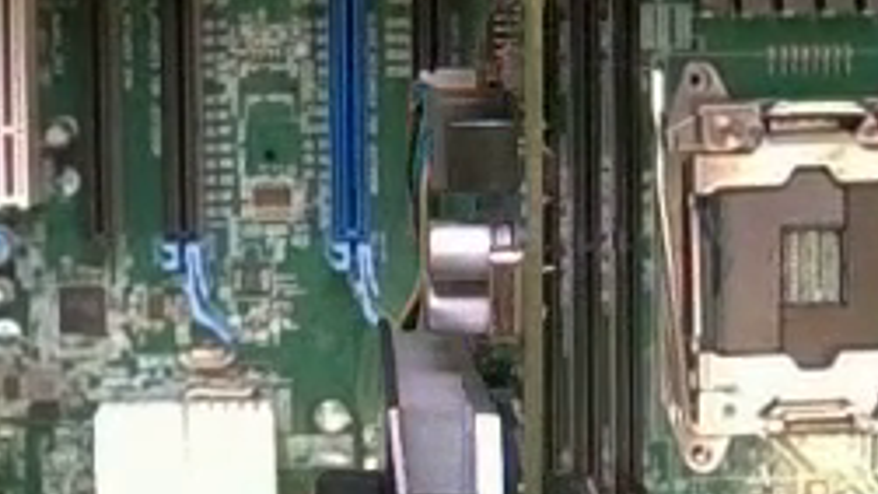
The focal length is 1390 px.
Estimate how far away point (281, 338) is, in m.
0.344
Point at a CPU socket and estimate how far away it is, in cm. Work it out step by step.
Pixel: (813, 215)
Edges: (807, 105), (812, 430)
Span in the image = sqrt((812 - 807)^2 + (430 - 105)^2) = 325 px
Physical span: about 8.1 cm
Distance = focal length * physical span / span in the image = 1390 * 8.1 / 325 = 34.6 cm
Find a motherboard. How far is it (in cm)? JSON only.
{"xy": [204, 26], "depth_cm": 34.0}
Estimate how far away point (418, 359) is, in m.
0.155
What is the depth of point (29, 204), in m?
0.331
